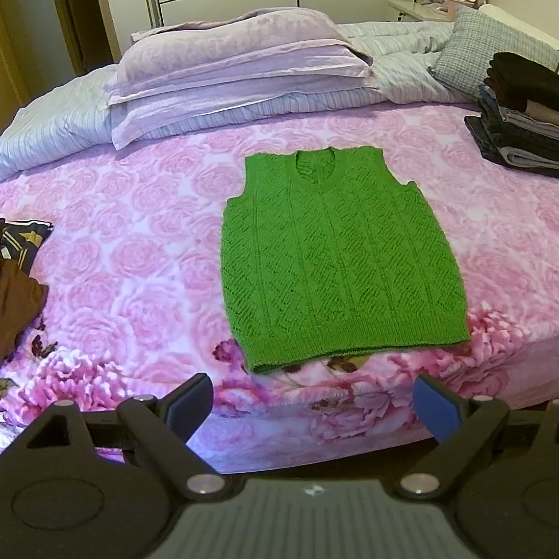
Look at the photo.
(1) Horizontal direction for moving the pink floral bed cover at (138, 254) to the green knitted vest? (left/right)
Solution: right
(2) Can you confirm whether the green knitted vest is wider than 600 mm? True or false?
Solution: false
